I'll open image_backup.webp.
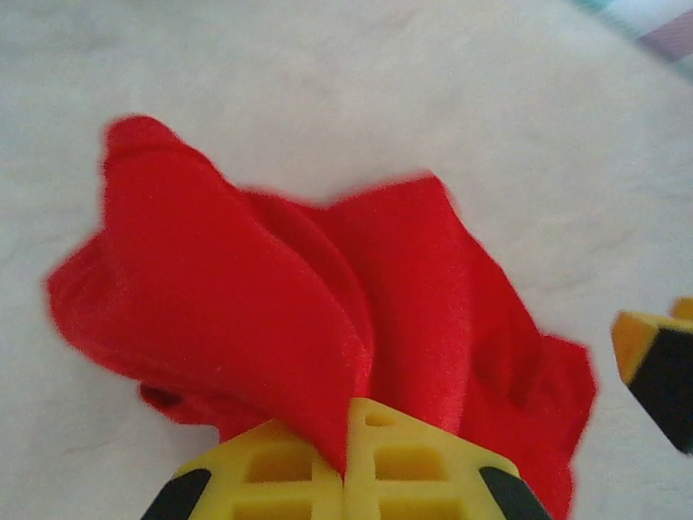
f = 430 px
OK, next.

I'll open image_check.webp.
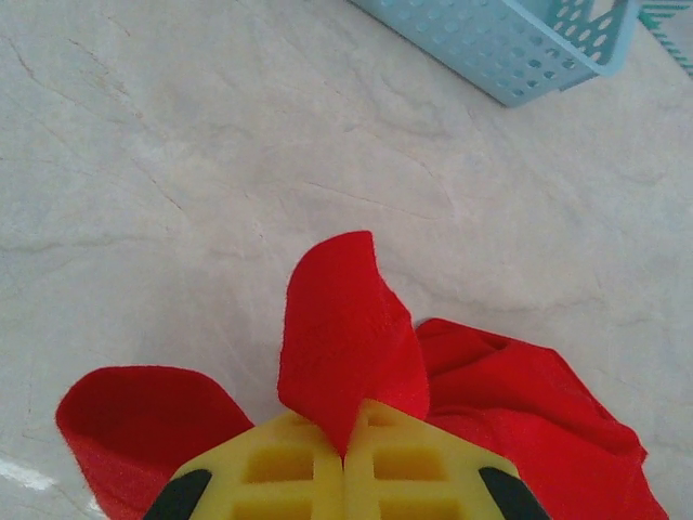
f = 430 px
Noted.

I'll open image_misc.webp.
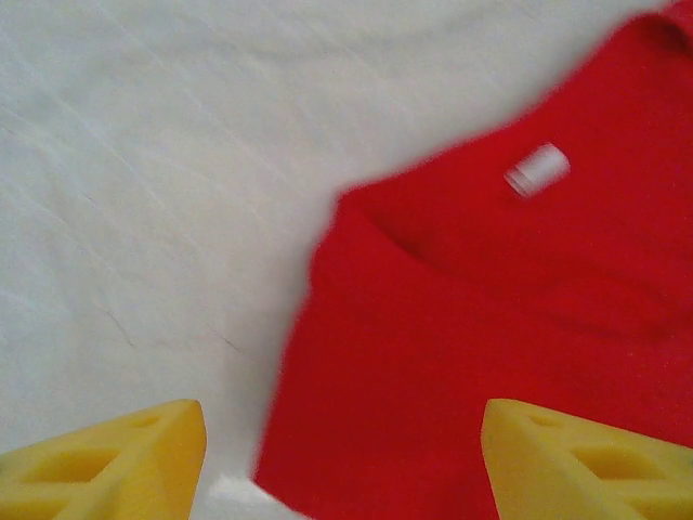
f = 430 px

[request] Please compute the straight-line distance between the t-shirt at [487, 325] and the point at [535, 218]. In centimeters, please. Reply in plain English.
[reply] That's roughly 4.8 cm.
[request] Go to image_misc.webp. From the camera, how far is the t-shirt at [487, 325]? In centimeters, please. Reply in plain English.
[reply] 17.0 cm or so.
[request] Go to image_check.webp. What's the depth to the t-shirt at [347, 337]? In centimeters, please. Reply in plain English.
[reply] I'd estimate 7.6 cm.
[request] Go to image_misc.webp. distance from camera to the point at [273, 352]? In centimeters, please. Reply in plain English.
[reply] Somewhere near 17.1 cm.
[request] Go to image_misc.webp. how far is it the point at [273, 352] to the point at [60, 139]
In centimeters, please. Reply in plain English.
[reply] Close to 11.9 cm.
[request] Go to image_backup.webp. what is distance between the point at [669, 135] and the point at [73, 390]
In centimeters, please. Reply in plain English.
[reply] Just about 70.0 cm.
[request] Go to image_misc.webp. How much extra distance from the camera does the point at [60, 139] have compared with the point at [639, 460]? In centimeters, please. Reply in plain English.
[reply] Roughly 9.9 cm.
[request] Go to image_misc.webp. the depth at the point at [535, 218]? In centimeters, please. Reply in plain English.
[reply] The camera is 17.3 cm from the point at [535, 218].
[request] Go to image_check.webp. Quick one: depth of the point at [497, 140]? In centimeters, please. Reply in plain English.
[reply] Its depth is about 34.1 cm.
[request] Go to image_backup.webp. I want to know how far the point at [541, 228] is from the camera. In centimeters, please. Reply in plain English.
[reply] I'd estimate 41.5 cm.
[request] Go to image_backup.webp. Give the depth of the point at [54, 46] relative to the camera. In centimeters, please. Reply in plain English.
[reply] 23.9 cm or so.
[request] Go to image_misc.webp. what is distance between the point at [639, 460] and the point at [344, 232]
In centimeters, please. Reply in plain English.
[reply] About 12.2 cm, straight-line.
